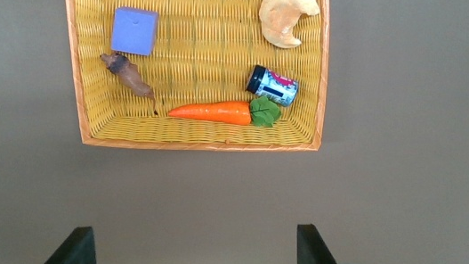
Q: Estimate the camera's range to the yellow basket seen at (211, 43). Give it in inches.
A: about 23.0 in
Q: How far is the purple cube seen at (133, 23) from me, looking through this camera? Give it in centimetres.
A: about 51.8 cm
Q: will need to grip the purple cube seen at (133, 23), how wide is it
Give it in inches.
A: about 2.4 in
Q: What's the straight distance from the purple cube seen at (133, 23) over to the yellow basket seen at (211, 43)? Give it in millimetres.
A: about 134 mm
